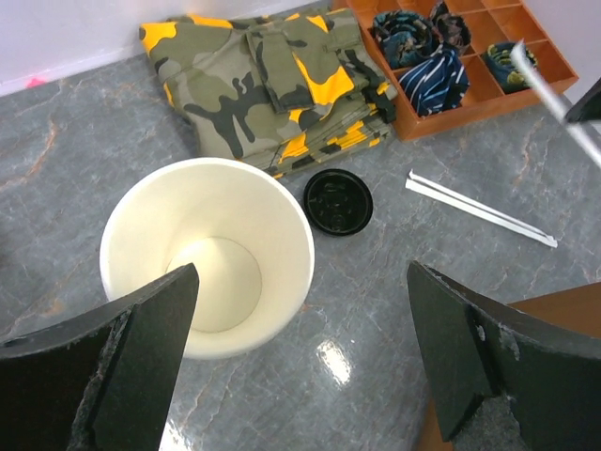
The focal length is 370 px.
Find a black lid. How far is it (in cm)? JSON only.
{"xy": [336, 199], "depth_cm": 47.1}
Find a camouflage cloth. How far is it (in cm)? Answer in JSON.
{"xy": [269, 89], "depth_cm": 47.1}
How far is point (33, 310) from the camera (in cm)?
36.4
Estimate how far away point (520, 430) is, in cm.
7.3
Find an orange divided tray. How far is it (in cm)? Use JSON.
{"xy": [495, 21], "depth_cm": 61.6}
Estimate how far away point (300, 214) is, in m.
0.17
